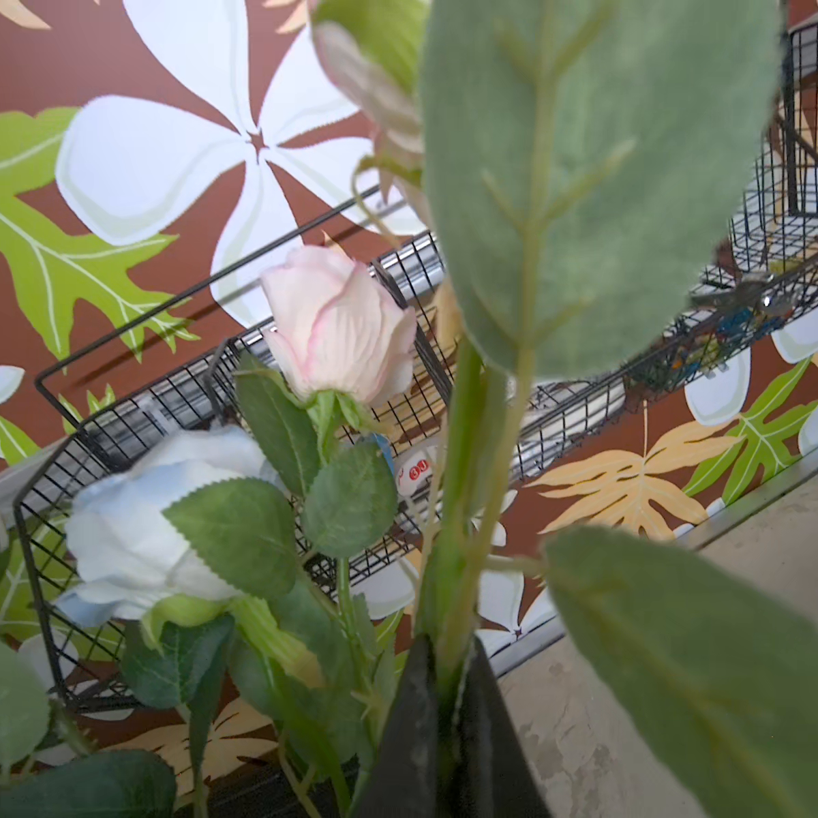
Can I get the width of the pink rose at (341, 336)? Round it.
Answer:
2 in
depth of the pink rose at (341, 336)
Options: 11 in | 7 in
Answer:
7 in
